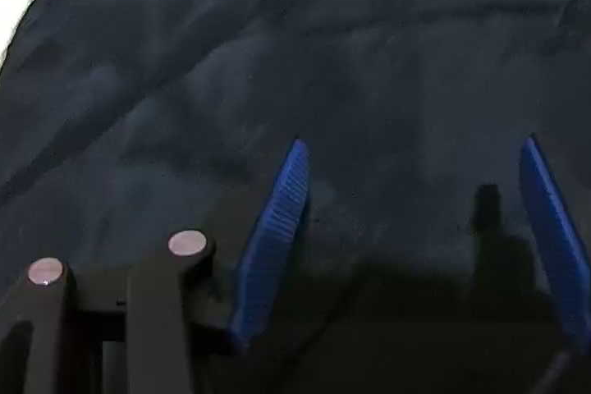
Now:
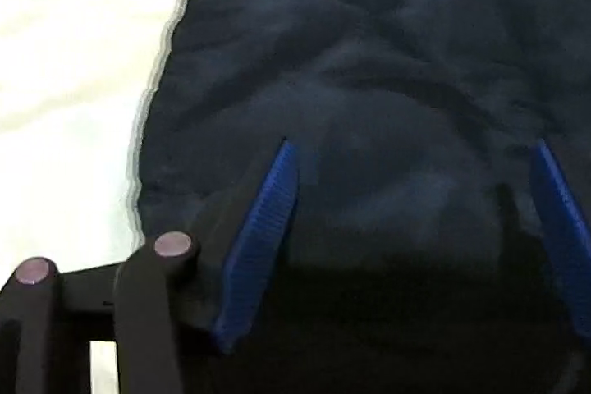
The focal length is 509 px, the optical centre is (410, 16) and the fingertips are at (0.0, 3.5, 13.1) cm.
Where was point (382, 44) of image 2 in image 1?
[169, 116]
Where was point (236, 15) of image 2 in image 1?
[33, 95]
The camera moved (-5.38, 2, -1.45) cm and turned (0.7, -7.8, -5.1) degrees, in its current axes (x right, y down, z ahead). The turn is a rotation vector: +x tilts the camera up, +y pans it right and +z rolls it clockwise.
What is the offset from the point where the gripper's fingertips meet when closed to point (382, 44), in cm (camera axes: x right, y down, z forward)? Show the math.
In image 1: (169, 116)
Lens distortion: too large to triangulate
Depth ≈ 18.2 cm
Right of the camera = (x − centre x) × depth / focal length = (382 − 410) × 18.2 / 509 = -1.0 cm
Down from the camera = (y − centre y) × depth / focal length = (44 − 16) × 18.2 / 509 = 1.0 cm
Offset = (right, down, depth) − fingertips = (-1.0, 1.0, 18.2) − (0.0, 3.5, 13.1) = (-1.0, -2.5, 5.1) cm
Would closing now pinch that exact spot? no
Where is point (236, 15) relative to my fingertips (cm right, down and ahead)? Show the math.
In image 1: (33, 95)
Lens distortion: too large to triangulate
Depth ≈ 17.8 cm
Right of the camera ≈ -6.3 cm
Down from the camera ≈ 0.0 cm
Offset = (right, down, depth) − fingertips = (-6.3, 0.0, 17.8) − (0.0, 3.5, 13.1) = (-6.3, -3.5, 4.7) cm
Would closing now pinch that exact spot? no
